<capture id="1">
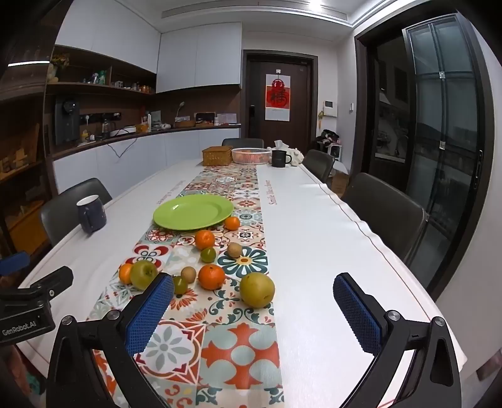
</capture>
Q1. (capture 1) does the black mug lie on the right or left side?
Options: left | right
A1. left

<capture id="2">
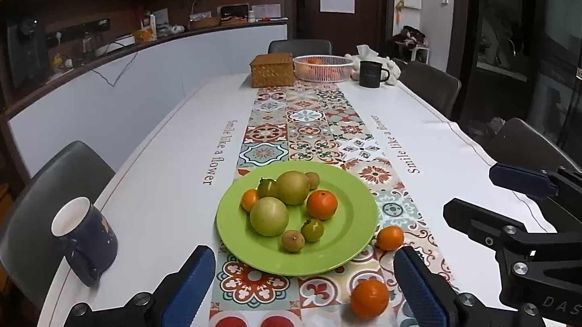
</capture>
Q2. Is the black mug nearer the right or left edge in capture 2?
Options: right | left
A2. left

